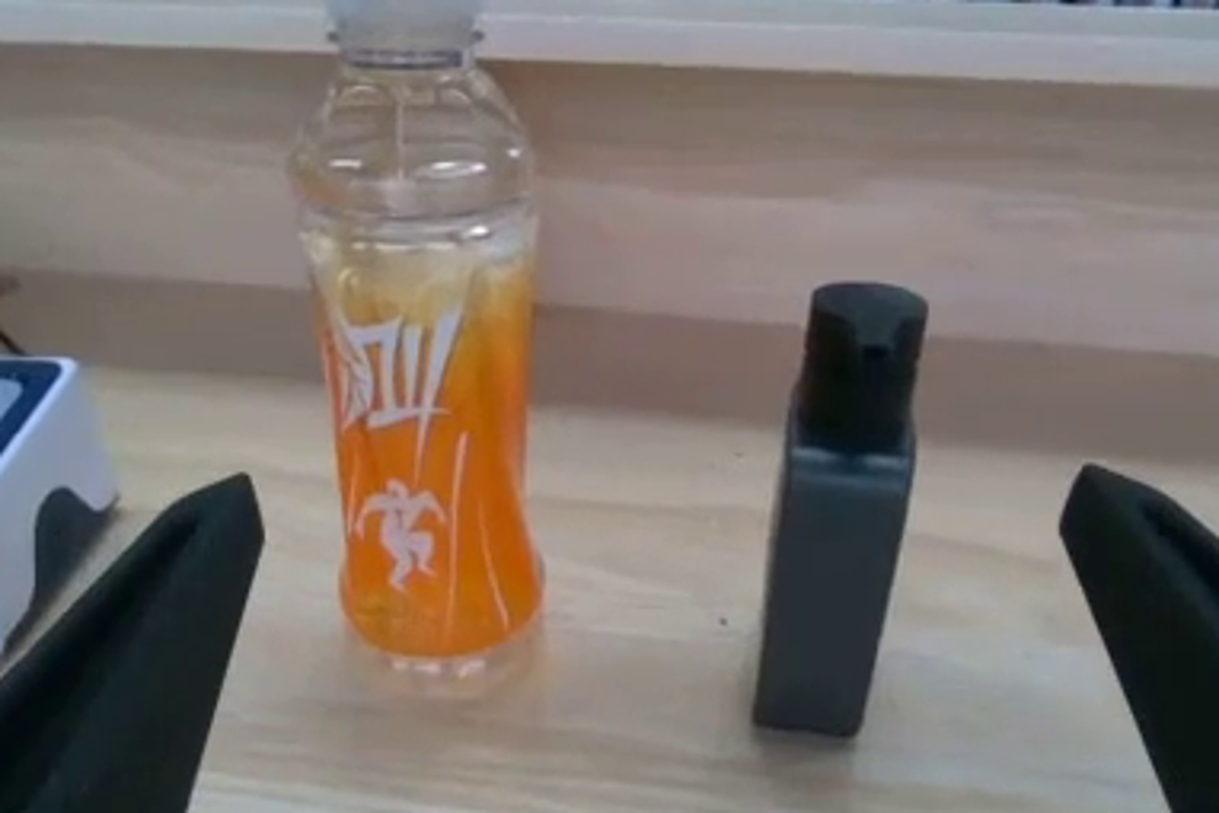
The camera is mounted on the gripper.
1. Reading the photo as a north-up map, which of the black cap at (863, 352) or the bottle at (410, 154) would you reach first when walking in from its northern edge?
the bottle
2. If you covered the half of the photo that does show the black cap at (863, 352), which half would stay visible, right or left?
left
3. Would pushing the black cap at (863, 352) away from the bottle at (410, 154) send it rightward in this image?
yes
4. Suppose I mirror this picture across its horizontal axis. Would the bottle at (410, 154) then appear on the left or right?
left
